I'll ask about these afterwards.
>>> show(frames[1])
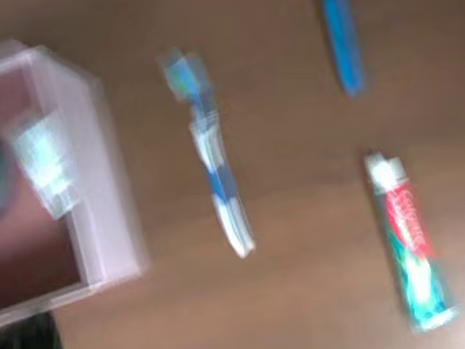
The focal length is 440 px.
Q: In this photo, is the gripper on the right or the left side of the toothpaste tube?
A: Left
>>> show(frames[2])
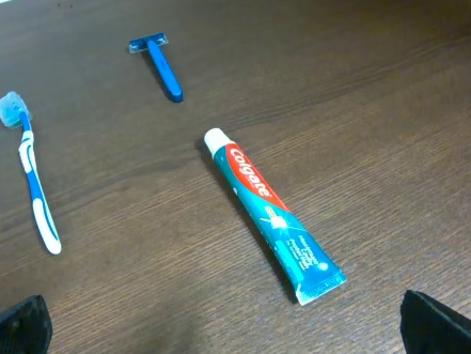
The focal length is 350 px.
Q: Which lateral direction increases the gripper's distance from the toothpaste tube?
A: Left
